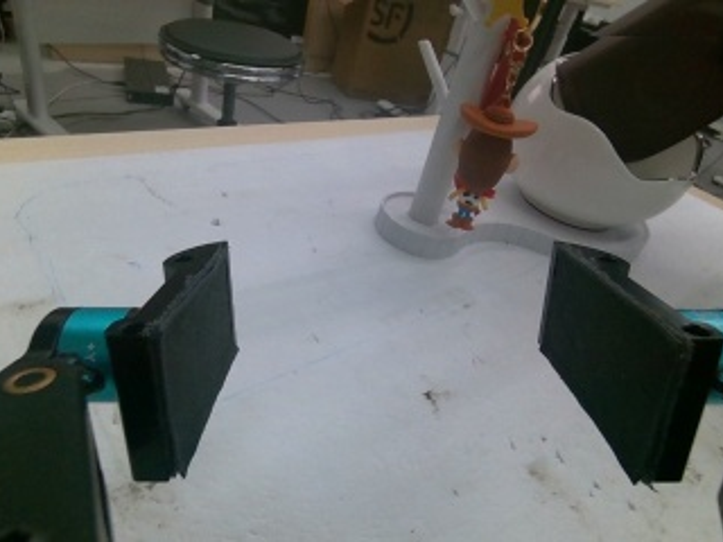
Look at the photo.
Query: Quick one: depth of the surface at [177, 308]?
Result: 3.0 inches.
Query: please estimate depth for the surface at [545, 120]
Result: 12.9 inches.
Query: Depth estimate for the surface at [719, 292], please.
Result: 14.6 inches.
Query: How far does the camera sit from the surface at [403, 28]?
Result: 97.6 inches.
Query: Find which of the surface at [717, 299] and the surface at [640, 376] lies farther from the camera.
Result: The surface at [717, 299].
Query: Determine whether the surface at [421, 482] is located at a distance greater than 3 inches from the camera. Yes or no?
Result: Yes.
